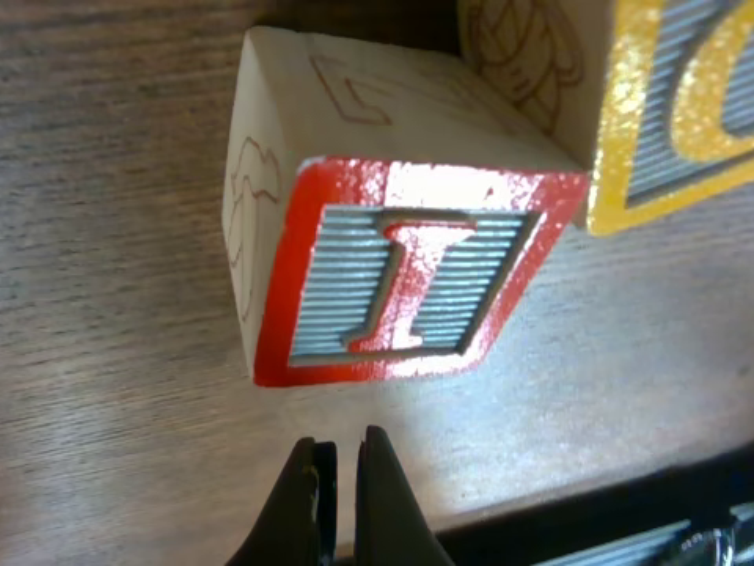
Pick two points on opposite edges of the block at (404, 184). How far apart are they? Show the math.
Physical size ≈ 4.0 cm
Opposite edges: (377, 379), (423, 52)
Apparent size = √((423 - 377)² + (379 - 52)²) = 330 px
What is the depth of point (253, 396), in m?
0.11
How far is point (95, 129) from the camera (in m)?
0.06
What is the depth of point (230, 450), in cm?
12.6
